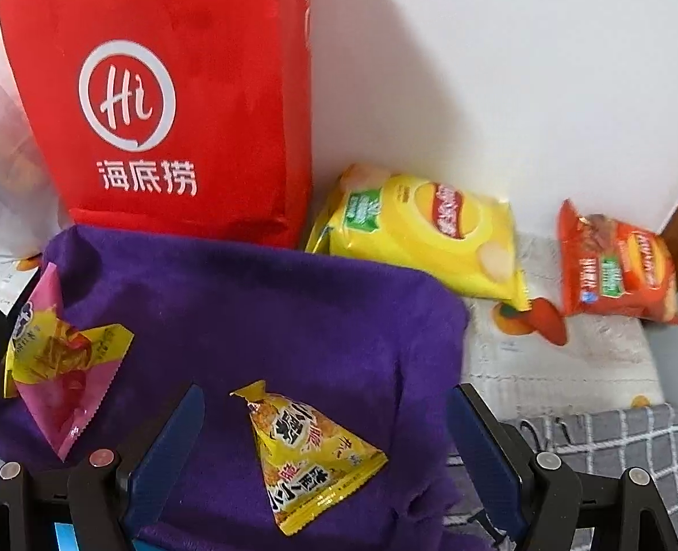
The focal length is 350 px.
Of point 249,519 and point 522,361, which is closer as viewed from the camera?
point 249,519

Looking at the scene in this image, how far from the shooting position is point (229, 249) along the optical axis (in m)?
0.257

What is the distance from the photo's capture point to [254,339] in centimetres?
24.0

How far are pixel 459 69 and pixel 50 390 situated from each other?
0.381 metres

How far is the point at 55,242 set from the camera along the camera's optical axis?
0.802 ft

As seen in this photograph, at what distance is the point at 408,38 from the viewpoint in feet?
0.768

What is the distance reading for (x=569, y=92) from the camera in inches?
9.42

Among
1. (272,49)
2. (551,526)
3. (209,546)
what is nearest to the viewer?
(551,526)

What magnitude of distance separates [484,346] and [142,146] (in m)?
0.291

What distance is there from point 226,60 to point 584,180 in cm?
35.2

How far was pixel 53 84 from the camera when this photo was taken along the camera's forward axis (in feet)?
0.536

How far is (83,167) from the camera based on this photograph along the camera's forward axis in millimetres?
224

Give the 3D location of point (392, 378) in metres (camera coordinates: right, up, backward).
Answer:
(0.036, -0.067, -0.224)

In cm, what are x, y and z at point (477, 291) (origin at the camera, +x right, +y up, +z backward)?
(11.1, -1.2, -26.9)

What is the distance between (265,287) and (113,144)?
16.1cm

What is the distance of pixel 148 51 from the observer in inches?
6.06

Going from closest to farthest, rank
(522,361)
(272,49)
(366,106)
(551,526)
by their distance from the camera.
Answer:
(551,526)
(272,49)
(522,361)
(366,106)

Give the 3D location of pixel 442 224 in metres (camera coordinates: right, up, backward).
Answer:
(0.085, 0.042, -0.281)

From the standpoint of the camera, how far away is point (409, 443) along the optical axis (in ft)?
0.585

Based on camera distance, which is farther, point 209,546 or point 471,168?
point 471,168

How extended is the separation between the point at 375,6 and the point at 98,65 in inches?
8.00

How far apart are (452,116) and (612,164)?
0.190 metres
